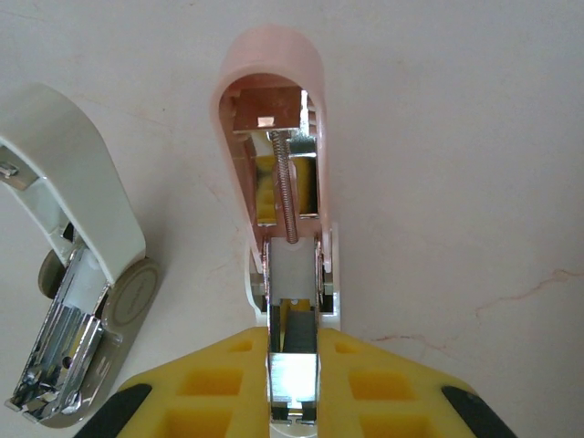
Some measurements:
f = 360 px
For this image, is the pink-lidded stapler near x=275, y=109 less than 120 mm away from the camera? yes
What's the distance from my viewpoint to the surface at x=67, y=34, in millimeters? ~151 mm
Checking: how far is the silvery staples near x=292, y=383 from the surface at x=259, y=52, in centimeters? ~8.1 cm
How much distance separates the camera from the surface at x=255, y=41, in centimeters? ~6.8 cm
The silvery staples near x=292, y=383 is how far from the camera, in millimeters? ~96 mm
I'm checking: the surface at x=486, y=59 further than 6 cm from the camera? yes
